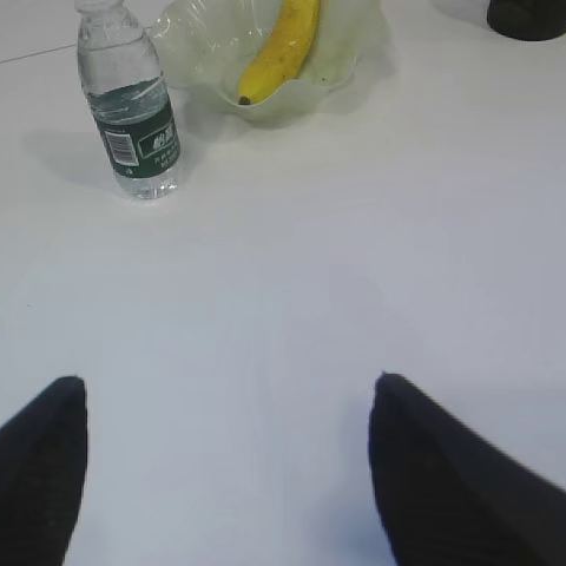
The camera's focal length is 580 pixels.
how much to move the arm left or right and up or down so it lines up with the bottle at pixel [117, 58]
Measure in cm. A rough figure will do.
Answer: left: 7 / up: 6
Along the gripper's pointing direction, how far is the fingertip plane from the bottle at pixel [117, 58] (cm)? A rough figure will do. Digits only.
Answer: 31
